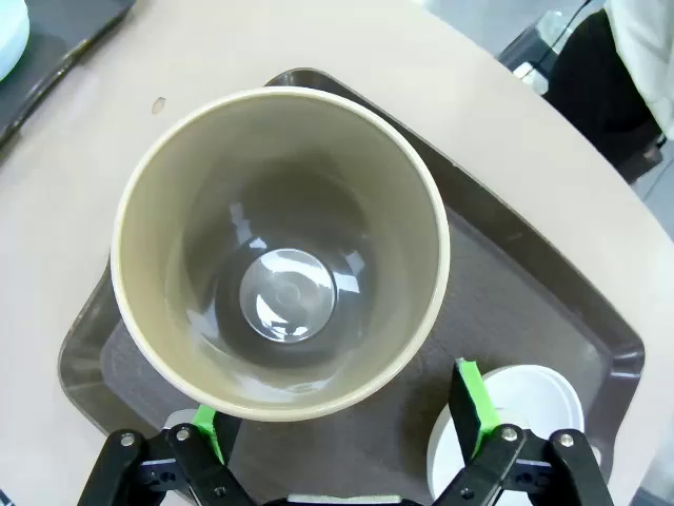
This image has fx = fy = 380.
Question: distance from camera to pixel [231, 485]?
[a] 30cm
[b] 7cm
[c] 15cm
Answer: [b] 7cm

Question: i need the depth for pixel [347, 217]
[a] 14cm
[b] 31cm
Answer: [a] 14cm

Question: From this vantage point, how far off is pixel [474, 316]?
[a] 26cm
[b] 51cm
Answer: [a] 26cm

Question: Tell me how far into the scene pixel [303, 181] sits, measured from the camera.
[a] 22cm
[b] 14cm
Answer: [b] 14cm

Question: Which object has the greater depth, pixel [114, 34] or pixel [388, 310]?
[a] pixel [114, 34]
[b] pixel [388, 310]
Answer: [a] pixel [114, 34]

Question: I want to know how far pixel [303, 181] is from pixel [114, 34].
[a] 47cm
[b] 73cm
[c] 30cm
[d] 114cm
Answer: [c] 30cm

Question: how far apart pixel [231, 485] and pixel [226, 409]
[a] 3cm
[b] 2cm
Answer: [b] 2cm

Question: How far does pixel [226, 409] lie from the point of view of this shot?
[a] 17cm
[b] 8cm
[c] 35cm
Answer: [b] 8cm

